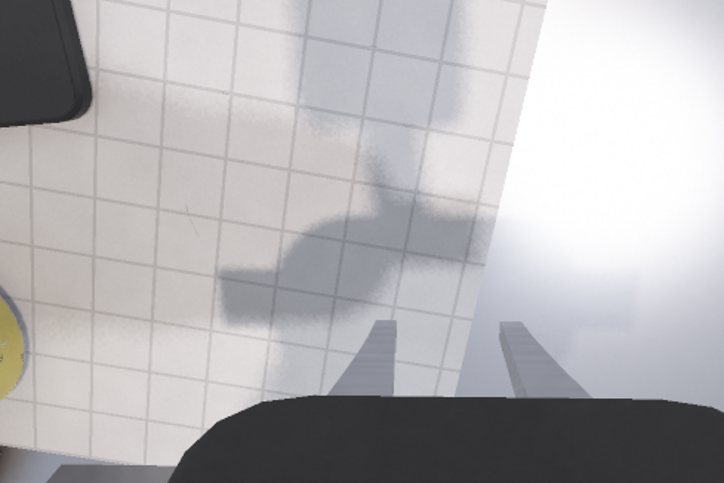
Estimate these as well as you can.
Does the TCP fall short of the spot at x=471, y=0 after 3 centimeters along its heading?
yes
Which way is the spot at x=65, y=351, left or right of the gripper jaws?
left
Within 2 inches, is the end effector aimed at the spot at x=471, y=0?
no
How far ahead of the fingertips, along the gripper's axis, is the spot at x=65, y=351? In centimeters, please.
5.1 centimeters
